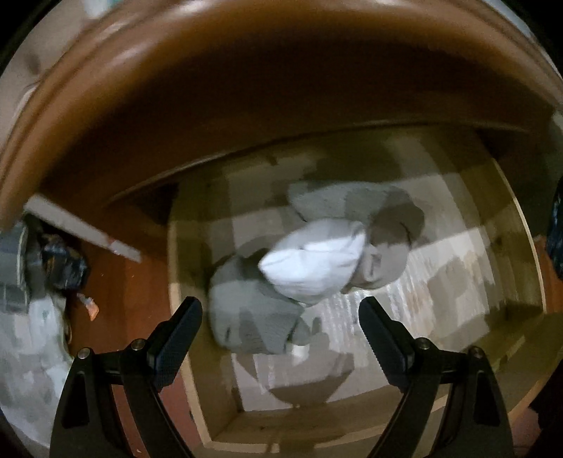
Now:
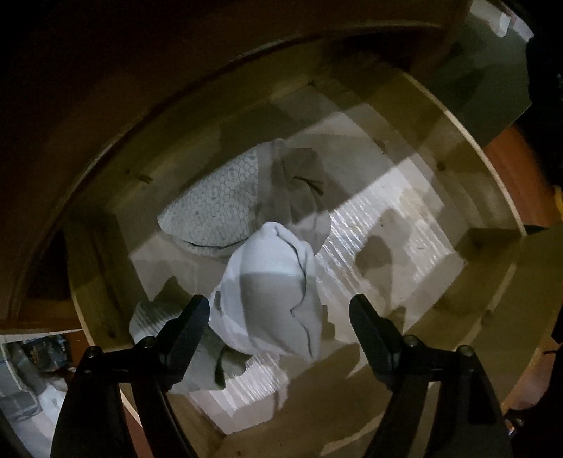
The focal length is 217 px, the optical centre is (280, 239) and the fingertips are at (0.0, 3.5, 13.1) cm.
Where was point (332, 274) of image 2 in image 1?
[402, 296]
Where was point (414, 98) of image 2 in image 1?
[495, 181]
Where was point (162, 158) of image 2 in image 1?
[295, 152]
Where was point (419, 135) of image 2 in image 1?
[490, 212]
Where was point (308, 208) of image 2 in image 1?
[399, 237]
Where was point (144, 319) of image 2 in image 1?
[239, 271]
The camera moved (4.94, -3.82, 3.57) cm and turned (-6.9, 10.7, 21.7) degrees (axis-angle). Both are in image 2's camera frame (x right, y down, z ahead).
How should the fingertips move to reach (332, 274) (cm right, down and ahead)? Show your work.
Same point in image 1: (402, 296)
Lens distortion: significant, but it mostly cancels in the depth
With the camera's turn undone = (402, 296) rotated by (6.9, -10.7, -21.7) degrees = (359, 229)
Shift in y = 229 - 274 = -45 px
Pixels from centre = 229 - 239 = -10 px
Depth = (focal length * move down - pixels from centre * move ahead) / shift = (217 * (-3.82) - (-10) * 3.57) / (-45) = (-828.94 - (-35.7)) / (-45) = -793.24 / (-45) = 17.6 cm
Right of the camera = (x - centre x) * depth / focal length = (332 - 280) * 17.6 / 217 = 4.2 cm
Down from the camera = (y - centre y) * depth / focal length = (274 - 239) * 17.6 / 217 = 2.8 cm
Offset = (right, down, depth) - fingertips = (4.2, 2.8, 17.6) - (0.0, 3.5, 13.1) = (4.2, -0.7, 4.5) cm
Between the fingers? no
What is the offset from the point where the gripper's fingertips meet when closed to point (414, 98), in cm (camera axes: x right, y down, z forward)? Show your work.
Same point in image 1: (495, 181)
Lens distortion: too large to triangulate
Depth by eye ≈ 14.1 cm
Right of the camera ≈ 12.5 cm
Down from the camera ≈ -13.1 cm
Offset = (right, down, depth) - fingertips = (12.5, -13.1, 14.1) - (0.0, 3.5, 13.1) = (12.5, -16.6, 1.0) cm
Between the fingers? no
